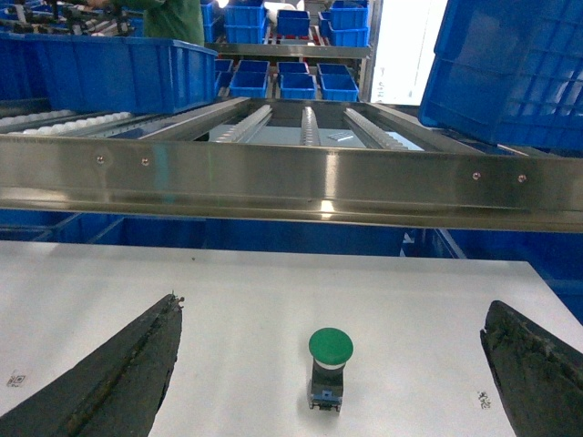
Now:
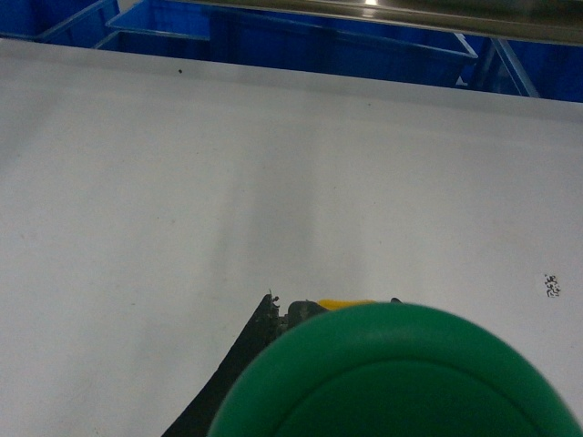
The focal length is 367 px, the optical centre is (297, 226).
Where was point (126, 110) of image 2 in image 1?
[154, 291]
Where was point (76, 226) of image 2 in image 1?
hidden
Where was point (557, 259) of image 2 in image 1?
[485, 378]
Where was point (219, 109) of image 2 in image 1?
[224, 285]
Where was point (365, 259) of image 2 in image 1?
[344, 392]
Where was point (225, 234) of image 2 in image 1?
[237, 382]
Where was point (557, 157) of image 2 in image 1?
[474, 301]
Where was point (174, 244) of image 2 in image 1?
[198, 393]
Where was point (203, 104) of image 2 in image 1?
[212, 282]
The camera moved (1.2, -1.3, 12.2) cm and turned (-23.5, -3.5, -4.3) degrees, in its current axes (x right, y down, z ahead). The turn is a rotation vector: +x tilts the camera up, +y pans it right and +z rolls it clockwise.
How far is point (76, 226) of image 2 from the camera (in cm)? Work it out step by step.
Same point in image 1: hidden, so can't triangulate
Depth ≈ 27.3 cm
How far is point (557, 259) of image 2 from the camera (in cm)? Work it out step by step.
Same point in image 1: (485, 378)
Lens distortion: small
Corrected for the turn = (485, 378) rotated by (23.5, 3.5, 4.3) degrees = (491, 235)
Parallax in x = 491 - 557 = -66 px
Pixels from centre = 491 - 297 = 194 px
Depth = (focal length * move right - pixels from centre * move ahead) / parallax = (367 * 1.2 - 194 * 12.2) / (-66) = (440.4 - 2366.8) / (-66) = -1926.4 / (-66) = 29.2 cm
